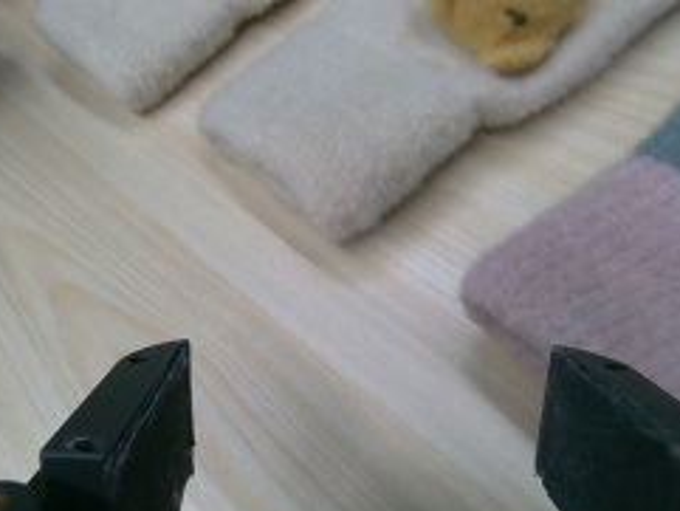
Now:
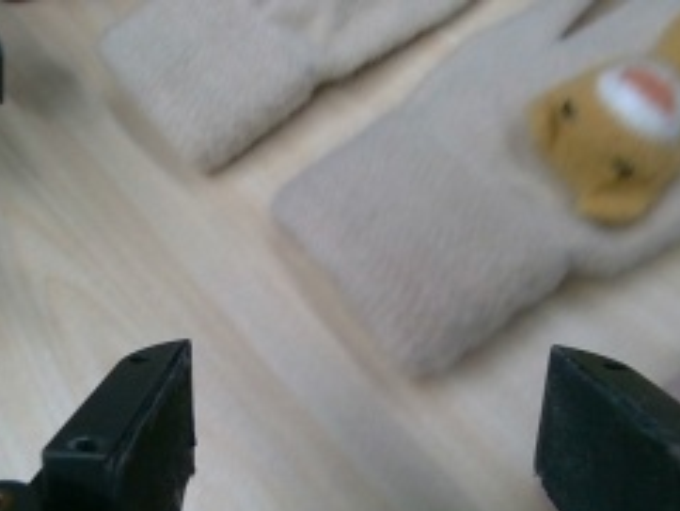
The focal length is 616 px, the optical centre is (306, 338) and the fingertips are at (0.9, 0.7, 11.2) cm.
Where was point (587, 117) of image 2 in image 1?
out of view
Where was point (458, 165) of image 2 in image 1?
[367, 48]
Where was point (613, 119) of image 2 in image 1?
out of view
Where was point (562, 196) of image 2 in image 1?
[466, 60]
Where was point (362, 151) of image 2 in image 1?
[278, 54]
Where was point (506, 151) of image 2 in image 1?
[410, 30]
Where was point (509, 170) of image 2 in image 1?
[414, 46]
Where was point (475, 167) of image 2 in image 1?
[382, 48]
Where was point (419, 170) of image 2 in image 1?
[330, 59]
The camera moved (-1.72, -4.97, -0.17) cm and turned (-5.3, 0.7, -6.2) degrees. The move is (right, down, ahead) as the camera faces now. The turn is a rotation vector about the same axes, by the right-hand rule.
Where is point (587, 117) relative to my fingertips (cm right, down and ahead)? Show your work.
In image 1: out of view, so can't triangulate
Depth ≈ 15.5 cm
Right of the camera = (x - centre x) * depth / focal length = (587 - 306) * 15.5 / 616 = 7.1 cm
Down from the camera = (y - centre y) * depth / focal length = (117 - 338) * 15.5 / 616 = -5.6 cm
From the fingertips = (right, down, depth) - fingertips = (7.1, -5.6, 15.5) - (0.9, 0.7, 11.2) = (6.2, -6.3, 4.3) cm
Is that point where the fingertips would close? no
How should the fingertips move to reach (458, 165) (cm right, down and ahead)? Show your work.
In image 1: (367, 48)
Lens distortion: small
Corrected for the turn = (367, 48) rotated by (5.3, -0.7, 6.2) degrees = (398, -16)
Disparity in y = -16 - 165 = -181 px
Pixels from centre = -16 - 338 = -354 px
Depth = (focal length * move down - pixels from centre * move ahead) / disparity = (616 * (-4.97) - (-354) * (-0.17)) / (-181) = (-3061.52 - 60.18) / (-181) = -3121.7 / (-181) = 17.2 cm
Right of the camera = (x - centre x) * depth / focal length = (458 - 306) * 17.2 / 616 = 4.2 cm
Down from the camera = (y - centre y) * depth / focal length = (165 - 338) * 17.2 / 616 = -4.8 cm
From the fingertips = (right, down, depth) - fingertips = (4.2, -4.8, 17.2) - (0.9, 0.7, 11.2) = (3.3, -5.5, 6.0) cm
Is that point where the fingertips would close? no
